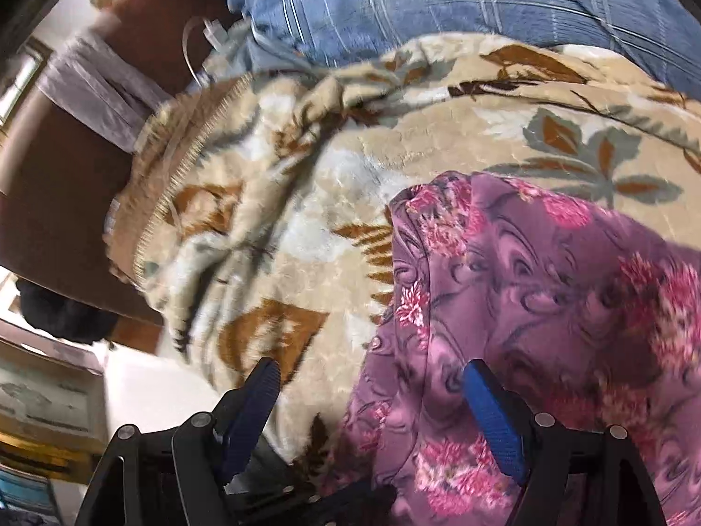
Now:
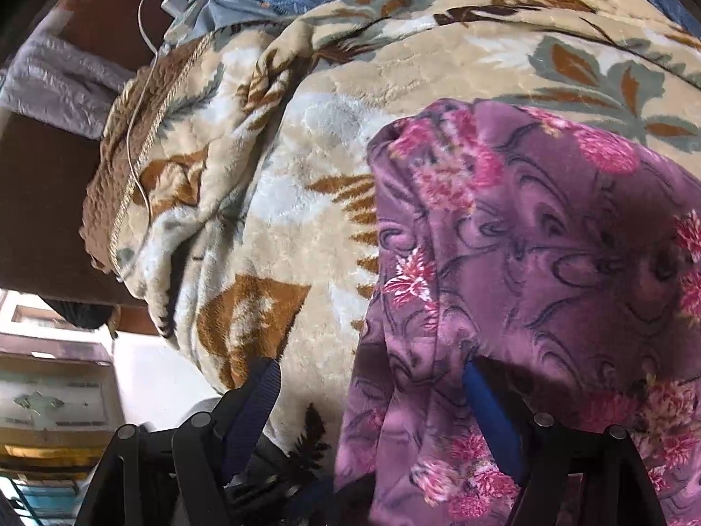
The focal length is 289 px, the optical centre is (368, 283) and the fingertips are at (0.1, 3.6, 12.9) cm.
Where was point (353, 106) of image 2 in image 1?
[377, 167]
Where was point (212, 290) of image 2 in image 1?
[236, 311]
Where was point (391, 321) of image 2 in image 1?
[397, 338]
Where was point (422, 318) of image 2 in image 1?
[416, 340]
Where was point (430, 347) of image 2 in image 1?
[422, 364]
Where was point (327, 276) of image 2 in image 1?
[344, 306]
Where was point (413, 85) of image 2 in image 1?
[426, 152]
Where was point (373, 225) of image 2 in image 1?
[387, 267]
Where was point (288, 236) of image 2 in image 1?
[314, 271]
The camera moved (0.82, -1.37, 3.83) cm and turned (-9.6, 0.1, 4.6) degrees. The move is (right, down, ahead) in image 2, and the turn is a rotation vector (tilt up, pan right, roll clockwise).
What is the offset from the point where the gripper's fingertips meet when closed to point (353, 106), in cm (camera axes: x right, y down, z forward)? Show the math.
Same point in image 1: (377, 167)
Lens distortion: too large to triangulate
Estimated depth ≈ 18.3 cm
Right of the camera ≈ -1.1 cm
Down from the camera ≈ -13.0 cm
From the fingertips = (right, down, depth) - fingertips = (-1.1, -13.0, 18.3) - (0.1, 3.6, 12.9) = (-1.2, -16.6, 5.4) cm
Between the fingers? no
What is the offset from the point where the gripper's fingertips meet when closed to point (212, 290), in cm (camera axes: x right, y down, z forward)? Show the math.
Same point in image 1: (236, 311)
Lens distortion: too large to triangulate
Estimated depth ≈ 24.6 cm
Right of the camera ≈ -14.8 cm
Down from the camera ≈ 0.6 cm
From the fingertips = (right, down, depth) - fingertips = (-14.8, 0.6, 24.6) - (0.1, 3.6, 12.9) = (-14.9, -3.0, 11.7) cm
Between the fingers? no
